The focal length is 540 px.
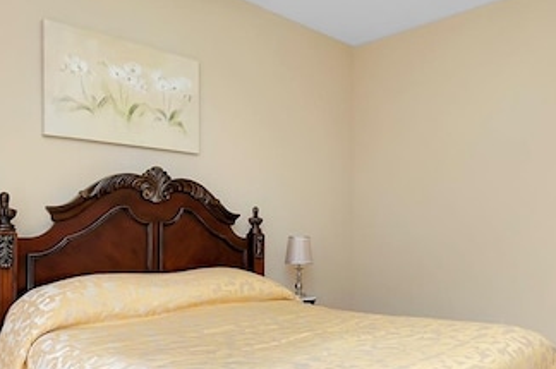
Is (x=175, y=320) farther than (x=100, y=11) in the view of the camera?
No

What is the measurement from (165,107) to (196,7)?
0.76 meters

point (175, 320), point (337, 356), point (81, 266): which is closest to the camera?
point (337, 356)

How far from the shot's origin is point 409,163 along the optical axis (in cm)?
437

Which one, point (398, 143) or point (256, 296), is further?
point (398, 143)

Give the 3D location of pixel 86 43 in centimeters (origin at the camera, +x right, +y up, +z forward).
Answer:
(-105, 77, 336)

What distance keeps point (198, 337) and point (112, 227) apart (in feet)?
4.01

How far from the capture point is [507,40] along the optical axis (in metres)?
3.82

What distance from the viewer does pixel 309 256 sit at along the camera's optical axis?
3967 mm

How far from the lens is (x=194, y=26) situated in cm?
389

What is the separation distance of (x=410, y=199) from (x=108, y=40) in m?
2.41

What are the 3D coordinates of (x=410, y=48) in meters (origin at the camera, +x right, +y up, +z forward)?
(1.10, 1.10, 4.47)

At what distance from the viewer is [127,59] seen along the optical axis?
3.51m

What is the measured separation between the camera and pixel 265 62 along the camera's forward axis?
4290mm

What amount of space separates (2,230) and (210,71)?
1.73 m

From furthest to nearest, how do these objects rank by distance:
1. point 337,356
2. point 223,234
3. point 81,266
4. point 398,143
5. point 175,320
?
point 398,143
point 223,234
point 81,266
point 175,320
point 337,356

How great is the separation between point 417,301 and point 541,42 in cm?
209

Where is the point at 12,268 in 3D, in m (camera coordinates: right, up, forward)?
(-1.28, -0.42, 2.83)

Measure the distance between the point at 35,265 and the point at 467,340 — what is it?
2.19m

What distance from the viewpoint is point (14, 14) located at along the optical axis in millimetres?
3166

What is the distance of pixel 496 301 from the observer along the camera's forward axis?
3660 mm

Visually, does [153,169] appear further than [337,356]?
Yes

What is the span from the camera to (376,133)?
4672 mm
